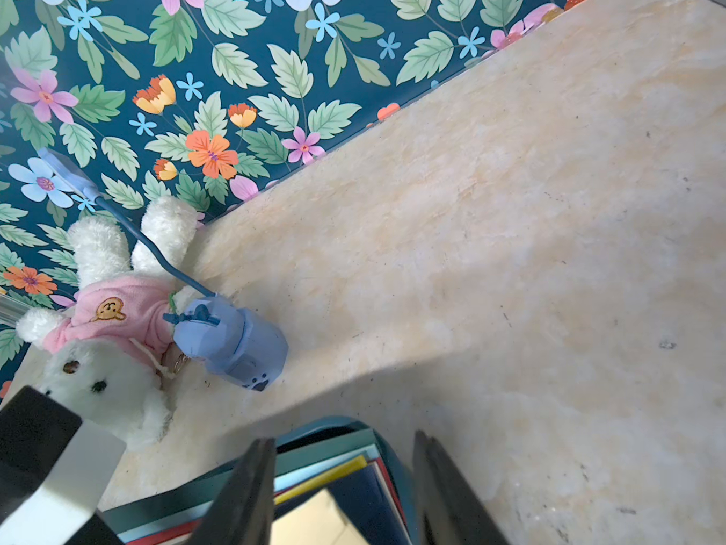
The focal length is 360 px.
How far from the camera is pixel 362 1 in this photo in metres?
0.40

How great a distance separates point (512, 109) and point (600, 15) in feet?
0.43

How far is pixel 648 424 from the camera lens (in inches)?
8.40

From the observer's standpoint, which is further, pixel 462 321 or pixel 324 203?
pixel 324 203

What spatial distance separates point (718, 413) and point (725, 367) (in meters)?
0.02

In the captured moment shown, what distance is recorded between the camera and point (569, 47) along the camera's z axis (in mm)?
380

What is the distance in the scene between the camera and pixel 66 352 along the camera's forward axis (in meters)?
0.34

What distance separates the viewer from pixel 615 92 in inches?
12.88

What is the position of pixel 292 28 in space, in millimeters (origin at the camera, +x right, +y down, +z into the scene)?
(-83, -269, 405)

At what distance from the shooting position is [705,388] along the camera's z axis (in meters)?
0.21

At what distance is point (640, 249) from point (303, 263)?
0.976 feet

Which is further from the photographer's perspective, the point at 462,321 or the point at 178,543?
the point at 462,321

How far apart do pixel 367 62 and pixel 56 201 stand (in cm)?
52.4

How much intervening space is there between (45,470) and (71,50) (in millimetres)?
477

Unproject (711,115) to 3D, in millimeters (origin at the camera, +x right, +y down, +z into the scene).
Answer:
(251, -107, 278)

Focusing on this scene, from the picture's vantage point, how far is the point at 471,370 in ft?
0.88

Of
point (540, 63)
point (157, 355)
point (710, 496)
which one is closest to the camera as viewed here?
point (710, 496)

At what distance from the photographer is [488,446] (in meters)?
0.24

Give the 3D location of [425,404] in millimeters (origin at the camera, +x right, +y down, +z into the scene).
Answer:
(44, 88, 272)

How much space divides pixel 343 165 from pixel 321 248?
12.6 cm

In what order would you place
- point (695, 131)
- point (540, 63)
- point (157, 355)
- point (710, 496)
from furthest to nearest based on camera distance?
point (157, 355)
point (540, 63)
point (695, 131)
point (710, 496)

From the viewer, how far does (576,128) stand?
0.33m
